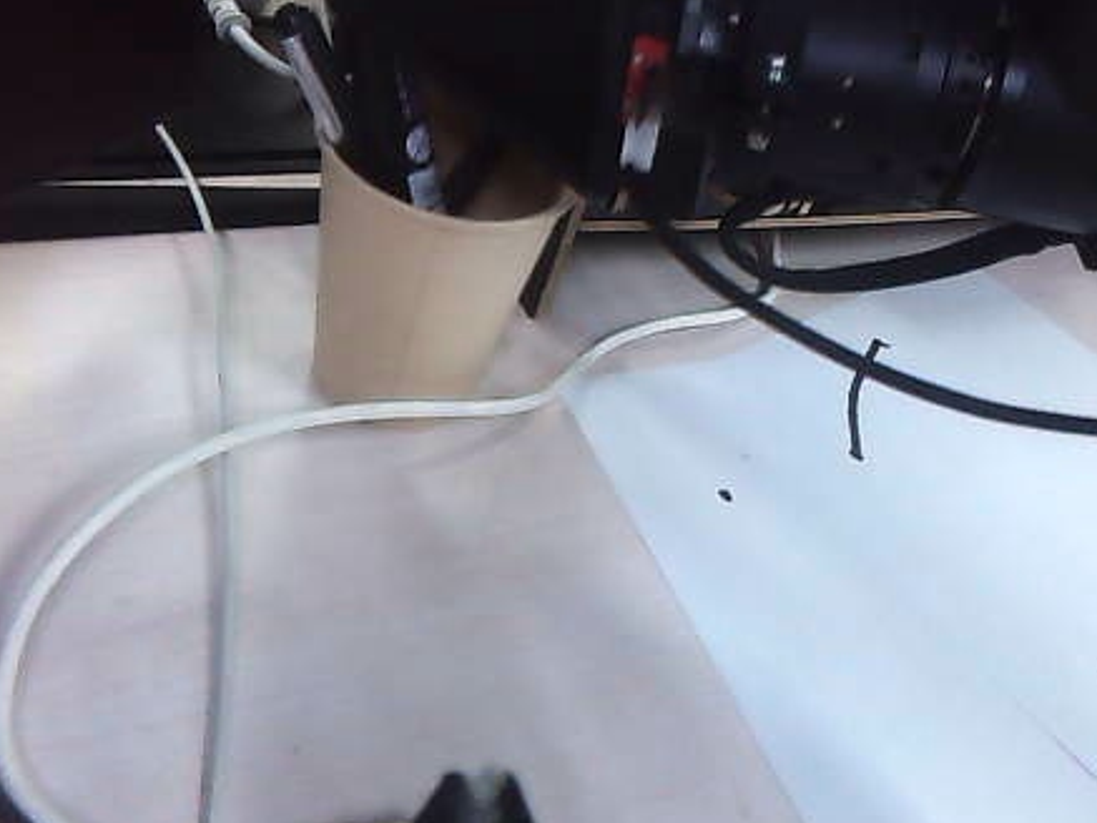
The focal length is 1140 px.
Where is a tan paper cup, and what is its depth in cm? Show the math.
Position in the image: (430, 289)
Endpoints: (317, 271), (512, 317)
Apparent span = √((512 − 317)² + (317 − 271)²) = 200 px
Real span ≈ 5.9 cm
Distance from the camera = focal length × real span ÷ apparent span = 1140 × 5.9 ÷ 200 = 33.6 cm
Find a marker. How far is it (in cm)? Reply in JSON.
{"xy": [312, 79], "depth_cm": 28.8}
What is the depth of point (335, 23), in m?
0.29
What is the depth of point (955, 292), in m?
0.53
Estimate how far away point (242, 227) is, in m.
0.41
